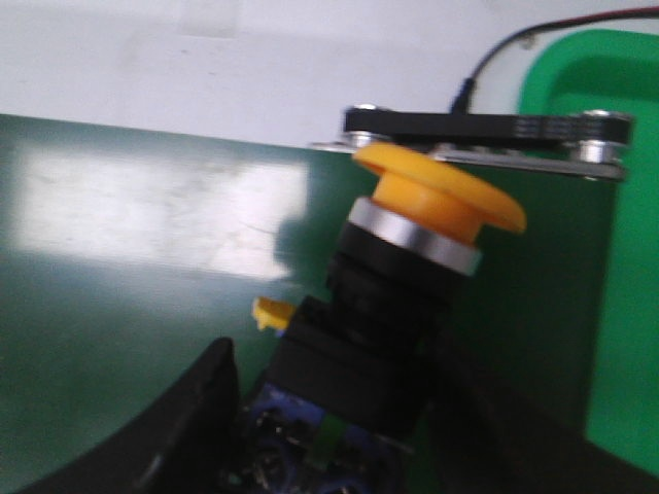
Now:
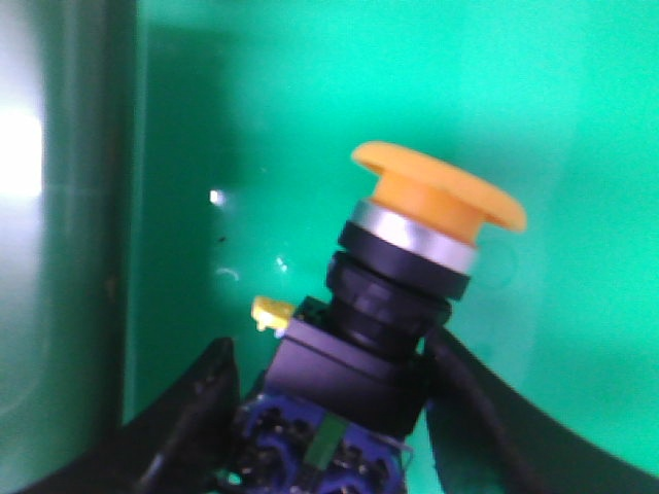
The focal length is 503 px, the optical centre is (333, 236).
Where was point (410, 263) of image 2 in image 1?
moved
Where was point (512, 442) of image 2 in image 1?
on the gripper
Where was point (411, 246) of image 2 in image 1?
moved
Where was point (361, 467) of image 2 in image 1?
moved
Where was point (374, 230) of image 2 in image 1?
moved
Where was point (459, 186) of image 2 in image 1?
moved
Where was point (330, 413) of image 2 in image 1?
moved
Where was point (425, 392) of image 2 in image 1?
on the gripper
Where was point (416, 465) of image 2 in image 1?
on the gripper
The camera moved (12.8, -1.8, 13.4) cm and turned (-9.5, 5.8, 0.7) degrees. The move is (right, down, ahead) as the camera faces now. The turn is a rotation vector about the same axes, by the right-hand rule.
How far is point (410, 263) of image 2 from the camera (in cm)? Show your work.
In image 1: it moved, so can't triangulate
Estimated depth ≈ 9.6 cm
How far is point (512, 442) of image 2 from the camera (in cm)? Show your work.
In image 1: it moves with the camera, so can't triangulate
Estimated depth ≈ 7.3 cm
